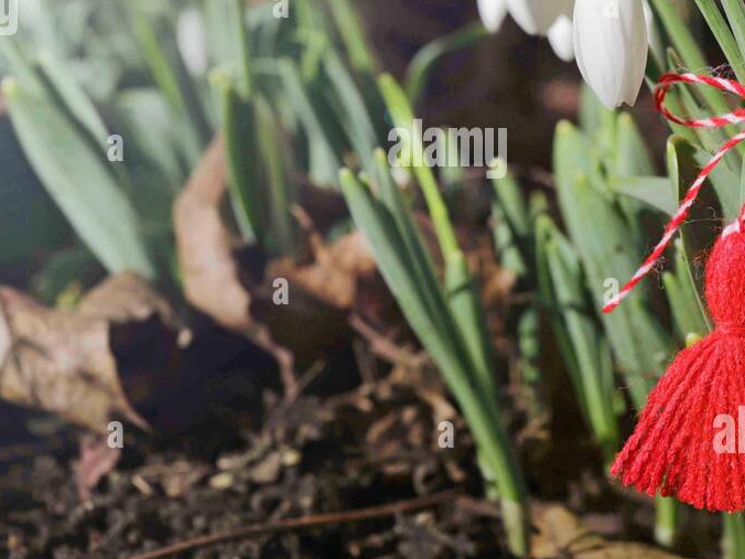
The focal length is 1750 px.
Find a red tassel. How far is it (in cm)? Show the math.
Location: (715, 404)
Endpoints: (699, 504), (744, 232)
Span in the image = sqrt((744 - 699)^2 + (504 - 232)^2) = 276 px
Actual span: about 3.4 cm
Distance from the camera = focal length * actual span / span in the image = 1750 * 3.4 / 276 = 21.6 cm
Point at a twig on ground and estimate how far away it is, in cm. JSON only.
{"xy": [173, 551], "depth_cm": 25.5}
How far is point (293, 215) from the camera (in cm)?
29.5
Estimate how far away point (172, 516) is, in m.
0.26
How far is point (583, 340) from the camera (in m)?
0.26
